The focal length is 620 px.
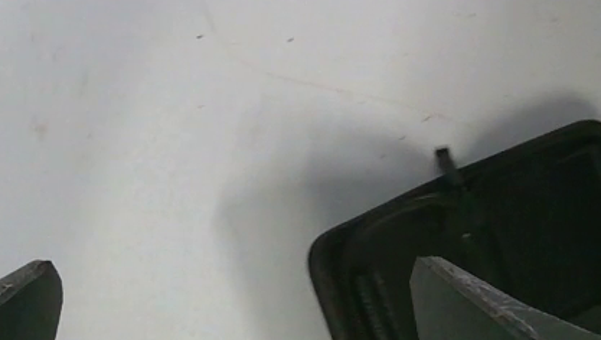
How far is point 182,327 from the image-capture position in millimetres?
309

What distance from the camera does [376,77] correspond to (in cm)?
34.8

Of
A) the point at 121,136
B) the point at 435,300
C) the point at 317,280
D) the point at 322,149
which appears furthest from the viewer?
the point at 322,149

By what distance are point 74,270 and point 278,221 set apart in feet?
0.35

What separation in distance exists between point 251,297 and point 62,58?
0.15m

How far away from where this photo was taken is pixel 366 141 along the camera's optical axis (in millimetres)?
343

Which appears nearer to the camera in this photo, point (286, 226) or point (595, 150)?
point (286, 226)

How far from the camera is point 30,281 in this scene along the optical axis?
124mm

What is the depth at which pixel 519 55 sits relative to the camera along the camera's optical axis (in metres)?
0.37

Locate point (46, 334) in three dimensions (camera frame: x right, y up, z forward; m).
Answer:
(-0.058, -0.038, 0.135)

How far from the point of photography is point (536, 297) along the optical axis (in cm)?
35.4

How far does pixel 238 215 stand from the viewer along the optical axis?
0.32m

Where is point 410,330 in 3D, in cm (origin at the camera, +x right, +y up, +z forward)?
(5.3, -7.8, 30.5)

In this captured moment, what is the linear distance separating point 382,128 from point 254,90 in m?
0.07

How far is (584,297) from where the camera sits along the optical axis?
362 mm

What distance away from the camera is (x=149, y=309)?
305 mm

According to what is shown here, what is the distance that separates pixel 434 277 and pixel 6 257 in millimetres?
231

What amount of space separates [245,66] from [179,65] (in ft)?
0.12

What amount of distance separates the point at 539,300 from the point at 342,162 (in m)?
0.14

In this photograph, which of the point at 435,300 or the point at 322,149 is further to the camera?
the point at 322,149

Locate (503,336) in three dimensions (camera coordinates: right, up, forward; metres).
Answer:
(0.032, -0.027, 0.102)

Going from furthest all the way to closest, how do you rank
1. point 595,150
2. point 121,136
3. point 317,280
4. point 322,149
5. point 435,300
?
point 595,150, point 322,149, point 121,136, point 317,280, point 435,300

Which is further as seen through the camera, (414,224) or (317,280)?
(414,224)
